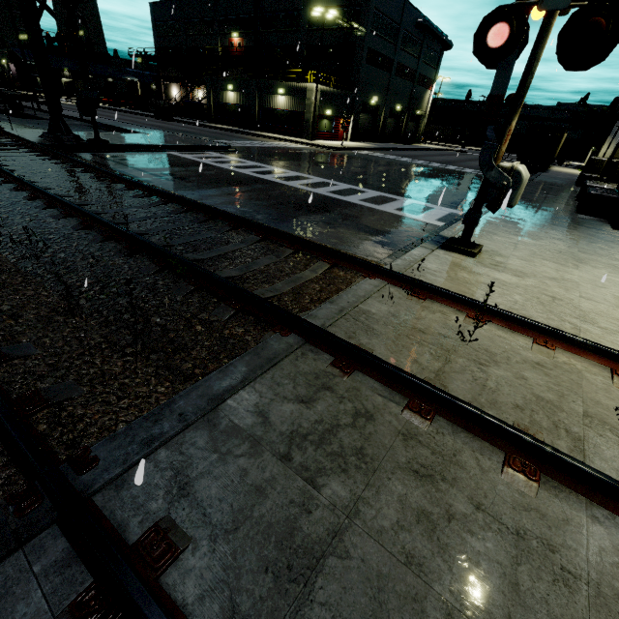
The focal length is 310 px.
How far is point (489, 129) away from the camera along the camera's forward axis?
5625 millimetres

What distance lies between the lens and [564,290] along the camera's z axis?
5.36m

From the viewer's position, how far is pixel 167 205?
24.3 feet

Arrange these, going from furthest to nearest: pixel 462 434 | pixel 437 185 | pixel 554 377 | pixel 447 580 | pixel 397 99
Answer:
pixel 397 99 → pixel 437 185 → pixel 554 377 → pixel 462 434 → pixel 447 580

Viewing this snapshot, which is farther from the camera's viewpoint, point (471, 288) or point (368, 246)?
point (368, 246)

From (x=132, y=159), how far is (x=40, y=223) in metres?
9.46

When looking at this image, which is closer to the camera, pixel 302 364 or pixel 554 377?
pixel 302 364

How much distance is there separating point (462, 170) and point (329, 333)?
27216 millimetres

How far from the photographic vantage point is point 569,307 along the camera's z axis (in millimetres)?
4816

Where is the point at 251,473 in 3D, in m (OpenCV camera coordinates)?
(-0.39, 1.10, 2.09)

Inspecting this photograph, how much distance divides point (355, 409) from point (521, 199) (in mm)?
15129

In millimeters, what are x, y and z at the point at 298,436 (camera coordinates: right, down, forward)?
(-85, 971, 2363)

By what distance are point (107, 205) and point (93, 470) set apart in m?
6.87

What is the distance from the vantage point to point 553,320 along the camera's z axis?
439 cm

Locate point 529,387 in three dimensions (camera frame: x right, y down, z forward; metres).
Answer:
(2.22, 0.79, 3.12)

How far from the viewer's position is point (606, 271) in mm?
6484

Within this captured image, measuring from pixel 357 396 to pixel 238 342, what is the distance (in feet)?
4.54

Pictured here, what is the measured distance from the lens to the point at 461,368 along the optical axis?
327 cm

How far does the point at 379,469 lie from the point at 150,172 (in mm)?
12680

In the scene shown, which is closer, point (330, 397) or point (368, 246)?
point (330, 397)

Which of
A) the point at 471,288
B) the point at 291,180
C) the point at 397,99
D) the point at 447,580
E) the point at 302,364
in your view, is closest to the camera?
the point at 447,580

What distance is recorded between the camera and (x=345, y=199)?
1095 centimetres

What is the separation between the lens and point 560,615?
1625mm
